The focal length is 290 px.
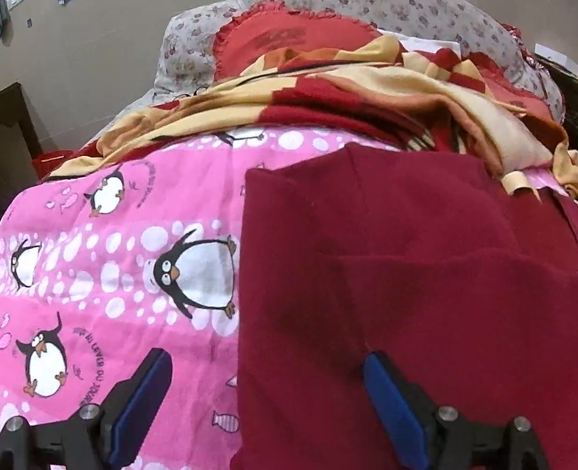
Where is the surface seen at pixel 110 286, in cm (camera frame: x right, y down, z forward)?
(-11.2, 2.9, 15.4)

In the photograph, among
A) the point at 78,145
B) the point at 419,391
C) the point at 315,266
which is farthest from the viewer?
the point at 78,145

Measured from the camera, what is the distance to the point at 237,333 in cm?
14.1

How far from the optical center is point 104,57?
854 millimetres

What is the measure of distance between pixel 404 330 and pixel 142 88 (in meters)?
1.259

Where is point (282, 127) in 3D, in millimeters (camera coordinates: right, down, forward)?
(-4, -86, 219)

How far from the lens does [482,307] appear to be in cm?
11.0

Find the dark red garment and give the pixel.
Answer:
(419, 283)

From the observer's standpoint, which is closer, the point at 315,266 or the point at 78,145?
the point at 315,266

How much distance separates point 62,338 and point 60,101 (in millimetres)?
1440

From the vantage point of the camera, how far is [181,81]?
2.234 ft

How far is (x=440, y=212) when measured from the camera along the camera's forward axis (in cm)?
14.8

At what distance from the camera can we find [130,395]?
0.069m

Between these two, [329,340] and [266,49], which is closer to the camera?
[329,340]

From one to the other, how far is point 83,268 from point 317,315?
0.514 feet

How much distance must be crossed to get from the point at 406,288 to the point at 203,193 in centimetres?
13.1

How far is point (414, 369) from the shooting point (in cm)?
10.5

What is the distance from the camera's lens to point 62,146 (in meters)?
1.106
